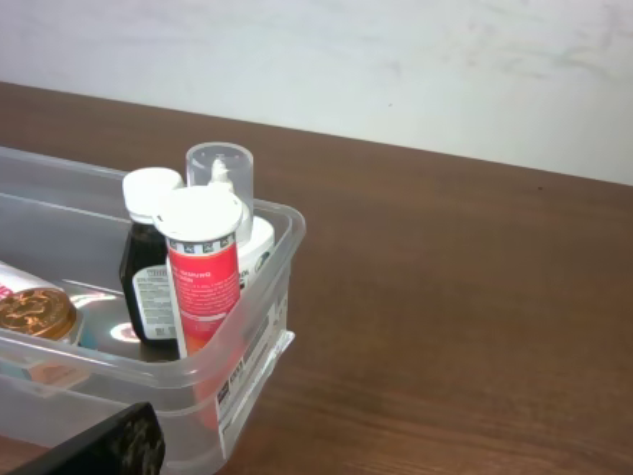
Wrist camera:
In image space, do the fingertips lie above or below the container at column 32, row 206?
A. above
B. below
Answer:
B. below
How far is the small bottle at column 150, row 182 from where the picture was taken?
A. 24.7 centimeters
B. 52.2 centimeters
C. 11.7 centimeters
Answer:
A. 24.7 centimeters
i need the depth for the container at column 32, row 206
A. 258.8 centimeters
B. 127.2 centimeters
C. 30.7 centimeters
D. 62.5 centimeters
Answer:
C. 30.7 centimeters
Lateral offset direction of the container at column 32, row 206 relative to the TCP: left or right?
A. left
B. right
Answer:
A. left
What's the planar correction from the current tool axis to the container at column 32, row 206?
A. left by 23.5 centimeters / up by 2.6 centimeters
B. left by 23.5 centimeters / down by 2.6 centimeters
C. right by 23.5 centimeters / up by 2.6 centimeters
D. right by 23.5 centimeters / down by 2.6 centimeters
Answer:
B. left by 23.5 centimeters / down by 2.6 centimeters
